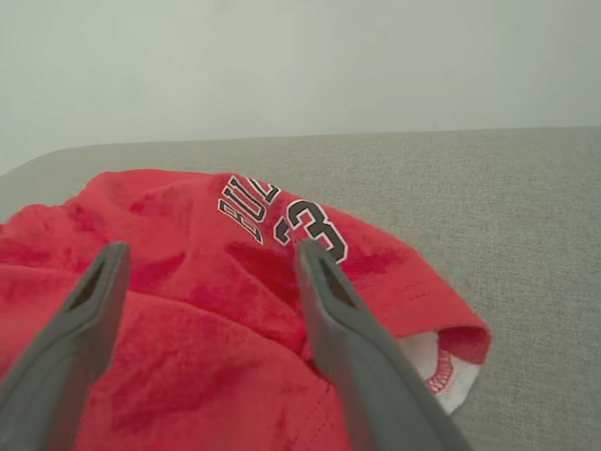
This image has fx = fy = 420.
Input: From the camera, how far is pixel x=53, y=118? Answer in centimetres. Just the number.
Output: 77.1
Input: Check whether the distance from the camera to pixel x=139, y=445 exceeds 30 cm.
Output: Nope.
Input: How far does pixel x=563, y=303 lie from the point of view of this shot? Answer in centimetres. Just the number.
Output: 20.0
